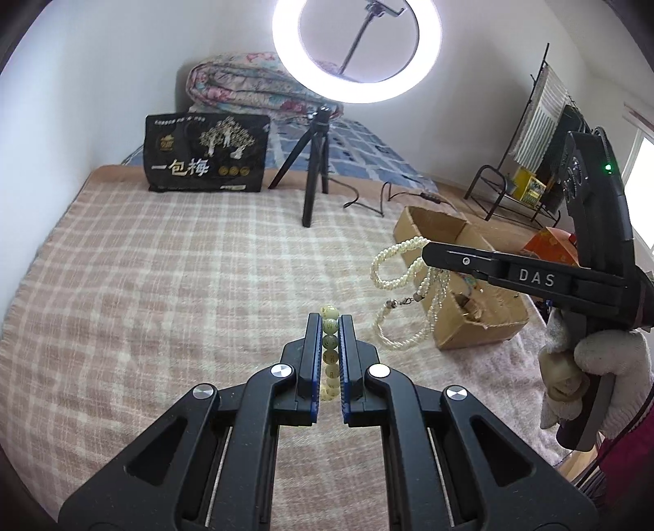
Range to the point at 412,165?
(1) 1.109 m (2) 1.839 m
(2)
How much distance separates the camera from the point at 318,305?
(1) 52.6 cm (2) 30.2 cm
(2)
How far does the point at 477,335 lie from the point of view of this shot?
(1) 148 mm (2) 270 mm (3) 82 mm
(2)
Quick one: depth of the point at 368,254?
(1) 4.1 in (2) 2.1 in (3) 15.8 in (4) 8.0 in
(3)
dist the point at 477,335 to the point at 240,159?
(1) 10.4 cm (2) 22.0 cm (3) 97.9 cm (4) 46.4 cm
(4)
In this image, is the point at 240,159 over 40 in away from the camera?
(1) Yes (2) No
(2)
